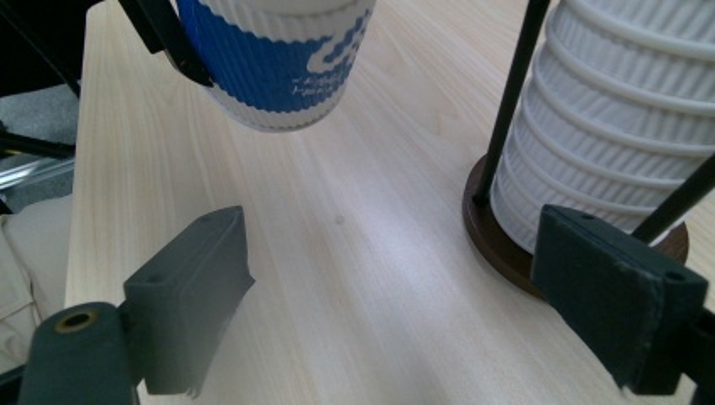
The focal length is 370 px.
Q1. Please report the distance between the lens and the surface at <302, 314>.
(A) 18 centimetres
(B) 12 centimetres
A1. A

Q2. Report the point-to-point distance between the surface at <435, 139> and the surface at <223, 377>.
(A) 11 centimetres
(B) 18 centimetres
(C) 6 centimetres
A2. B

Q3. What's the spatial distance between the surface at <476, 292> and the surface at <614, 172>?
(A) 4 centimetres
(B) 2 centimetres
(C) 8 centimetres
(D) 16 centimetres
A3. C

